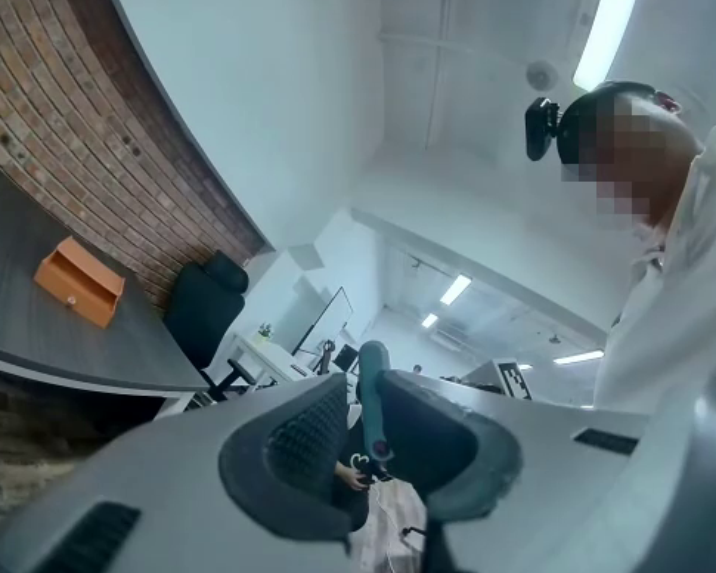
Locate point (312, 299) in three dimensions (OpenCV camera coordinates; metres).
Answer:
(-0.514, 0.144, 2.487)

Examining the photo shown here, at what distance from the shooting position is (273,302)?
71.61 inches

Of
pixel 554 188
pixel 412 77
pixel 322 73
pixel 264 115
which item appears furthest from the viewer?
pixel 554 188

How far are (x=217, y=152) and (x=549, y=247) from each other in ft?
7.939

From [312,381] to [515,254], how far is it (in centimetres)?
194.3

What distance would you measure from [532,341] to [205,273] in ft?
18.639

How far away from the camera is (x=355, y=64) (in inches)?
45.88

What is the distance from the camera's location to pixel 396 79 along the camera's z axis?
1467mm

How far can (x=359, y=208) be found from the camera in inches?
71.91

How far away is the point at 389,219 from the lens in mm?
1759

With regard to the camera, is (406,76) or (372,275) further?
(372,275)

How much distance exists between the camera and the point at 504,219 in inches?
65.50

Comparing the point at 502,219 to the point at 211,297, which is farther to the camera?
the point at 502,219

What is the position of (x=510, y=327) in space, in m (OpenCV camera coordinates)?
(3.156, 0.897, 4.135)

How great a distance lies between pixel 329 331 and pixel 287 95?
2721 mm

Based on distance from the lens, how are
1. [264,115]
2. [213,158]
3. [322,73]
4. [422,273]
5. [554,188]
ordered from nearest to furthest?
[213,158] < [264,115] < [322,73] < [554,188] < [422,273]

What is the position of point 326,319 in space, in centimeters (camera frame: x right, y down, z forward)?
(-38.5, 41.7, 276.7)

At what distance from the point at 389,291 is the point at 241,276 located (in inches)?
179.49

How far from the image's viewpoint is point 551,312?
1481mm

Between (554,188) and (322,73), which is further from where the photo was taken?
(554,188)

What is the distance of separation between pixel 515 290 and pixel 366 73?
2093 mm

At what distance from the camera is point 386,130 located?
2021 mm

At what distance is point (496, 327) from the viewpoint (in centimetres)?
443.1
